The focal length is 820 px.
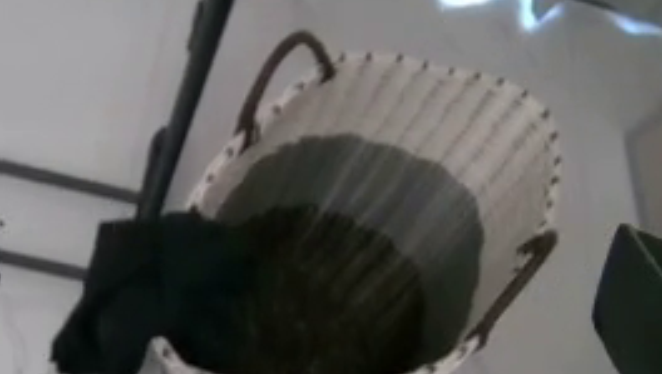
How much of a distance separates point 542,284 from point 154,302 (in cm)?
90.9

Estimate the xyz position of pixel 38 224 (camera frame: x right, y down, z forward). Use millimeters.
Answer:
(-427, 54, 1144)

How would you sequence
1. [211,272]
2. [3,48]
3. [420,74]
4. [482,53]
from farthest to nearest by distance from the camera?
[482,53] → [3,48] → [420,74] → [211,272]

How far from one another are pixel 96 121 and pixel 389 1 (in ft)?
2.13

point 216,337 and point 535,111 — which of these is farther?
point 535,111

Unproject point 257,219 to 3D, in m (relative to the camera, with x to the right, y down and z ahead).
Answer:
(-0.103, 0.046, 1.104)

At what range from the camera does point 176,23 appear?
1.41 m

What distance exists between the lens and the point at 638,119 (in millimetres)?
1713

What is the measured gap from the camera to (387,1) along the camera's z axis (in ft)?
5.34

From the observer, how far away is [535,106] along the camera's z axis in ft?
3.19

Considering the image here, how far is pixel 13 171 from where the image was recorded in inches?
45.94

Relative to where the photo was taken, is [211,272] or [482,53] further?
[482,53]

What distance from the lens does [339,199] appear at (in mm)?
1125

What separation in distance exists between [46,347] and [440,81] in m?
0.62

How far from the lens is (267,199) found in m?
1.07

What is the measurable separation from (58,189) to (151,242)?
56.0 centimetres

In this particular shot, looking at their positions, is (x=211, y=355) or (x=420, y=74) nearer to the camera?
(x=211, y=355)

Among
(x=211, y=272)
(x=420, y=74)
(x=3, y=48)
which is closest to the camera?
(x=211, y=272)

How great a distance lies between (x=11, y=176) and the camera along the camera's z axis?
3.823 feet

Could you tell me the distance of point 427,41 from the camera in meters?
1.61

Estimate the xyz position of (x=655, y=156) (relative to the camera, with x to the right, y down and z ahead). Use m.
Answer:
(0.602, -0.051, 1.612)

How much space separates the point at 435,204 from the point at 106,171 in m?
0.50

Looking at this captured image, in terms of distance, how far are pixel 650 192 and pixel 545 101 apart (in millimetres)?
258
